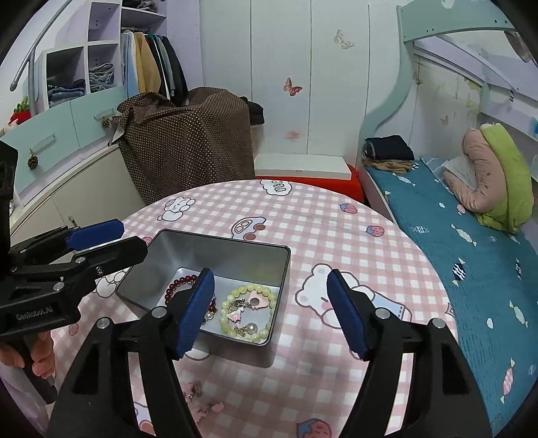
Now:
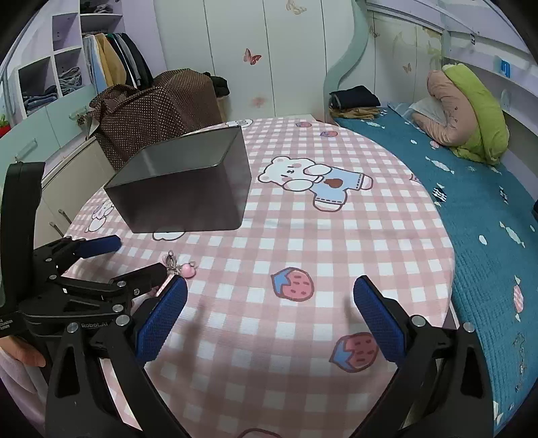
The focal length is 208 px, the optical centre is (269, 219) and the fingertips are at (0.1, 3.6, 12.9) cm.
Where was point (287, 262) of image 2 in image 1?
[313, 413]
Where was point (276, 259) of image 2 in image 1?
[303, 409]
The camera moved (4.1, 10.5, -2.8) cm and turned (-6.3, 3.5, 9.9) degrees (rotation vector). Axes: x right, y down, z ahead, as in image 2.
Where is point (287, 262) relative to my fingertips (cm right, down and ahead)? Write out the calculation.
Same point in image 1: (313, 413)
Lens distortion: too large to triangulate
Depth by eye ~ 15.9 cm
Right of the camera = (x - centre x) * depth / focal length = (287 - 269) * 15.9 / 208 = 1.4 cm
Down from the camera = (y - centre y) * depth / focal length = (262 - 219) * 15.9 / 208 = 3.3 cm
From the fingertips = (right, down, depth) - fingertips = (1.4, 3.3, 15.9) - (0.1, 3.6, 12.9) = (1.3, -0.3, 3.0) cm
Between the fingers? no
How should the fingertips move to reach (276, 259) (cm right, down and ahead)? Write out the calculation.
Same point in image 1: (303, 409)
Lens distortion: too large to triangulate
Depth by eye ~ 16.3 cm
Right of the camera = (x - centre x) * depth / focal length = (276 - 269) * 16.3 / 208 = 0.5 cm
Down from the camera = (y - centre y) * depth / focal length = (259 - 219) * 16.3 / 208 = 3.1 cm
From the fingertips = (right, down, depth) - fingertips = (0.5, 3.1, 16.3) - (0.1, 3.6, 12.9) = (0.4, -0.5, 3.4) cm
Between the fingers? no
